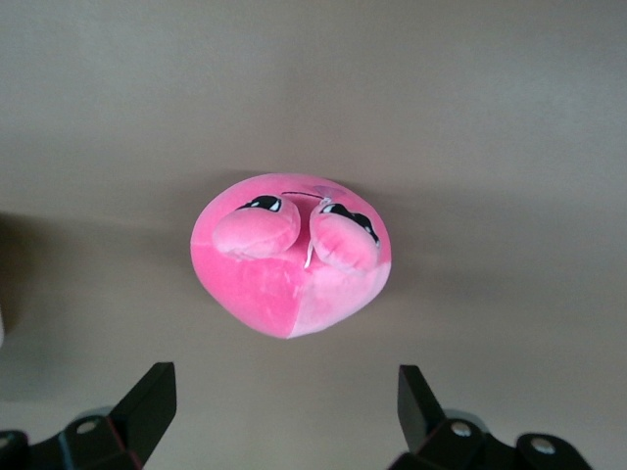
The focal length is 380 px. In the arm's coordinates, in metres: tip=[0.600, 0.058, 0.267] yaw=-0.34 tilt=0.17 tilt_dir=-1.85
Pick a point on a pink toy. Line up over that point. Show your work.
Pink toy: pixel (270, 273)
Spot straight below the gripper: (297, 269)
Offset right in the image ≈ -0.021 m
Offset up in the image ≈ -0.004 m
Image right, in the arm's axes = (cos(yaw), sin(yaw)) = (cos(-0.34), sin(-0.34)) = (0.943, -0.333)
Image up, in the arm's axes = (-sin(yaw), cos(yaw)) = (0.333, 0.943)
Move = offset right · image right + offset up · image up = -0.021 · (0.943, -0.333) + (-0.004) · (0.333, 0.943) = (-0.021, 0.003) m
Goal = tip + move = (0.600, 0.058) + (-0.021, 0.003) = (0.579, 0.061) m
Distance to move = √((-0.021)² + 0.003²) = 0.021 m
Lined up already (within 0.02 m)? 0.021 ≥ 0.02, so no
